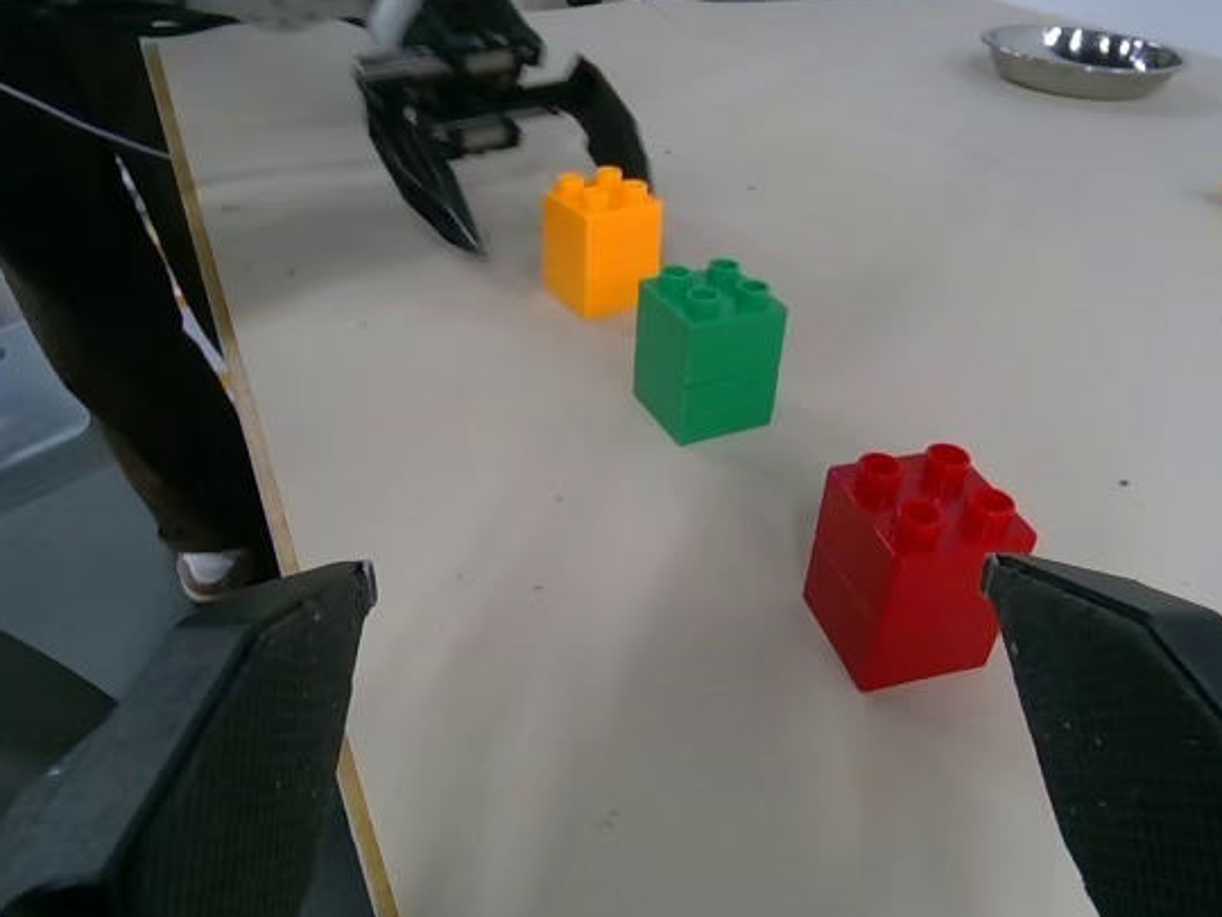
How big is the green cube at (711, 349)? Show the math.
Real span ≈ 4.9 cm
Opposite edges: (711, 263), (711, 435)
Span in pixels = 435 − 263 = 172 px
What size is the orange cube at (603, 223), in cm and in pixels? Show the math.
Real span ≈ 4.9 cm
Opposite edges: (603, 168), (603, 315)
Span in pixels = 315 − 168 = 147 px
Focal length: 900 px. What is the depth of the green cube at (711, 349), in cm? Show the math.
Distance from the camera = focal length × real span / span in pixels = 900 × 4.9 / 172 = 25.6 cm
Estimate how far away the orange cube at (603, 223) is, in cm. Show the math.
Distance from the camera = focal length × real span / span in pixels = 900 × 4.9 / 147 = 30.0 cm
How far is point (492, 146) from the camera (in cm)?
36.4
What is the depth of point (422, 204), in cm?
33.9
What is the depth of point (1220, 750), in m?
0.065
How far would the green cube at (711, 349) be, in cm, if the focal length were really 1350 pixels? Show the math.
Distance from the camera = focal length × real span / span in pixels = 1350 × 4.9 / 172 = 38.5 cm
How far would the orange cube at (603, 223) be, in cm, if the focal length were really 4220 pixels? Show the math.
Distance from the camera = focal length × real span / span in pixels = 4220 × 4.9 / 147 = 140.7 cm
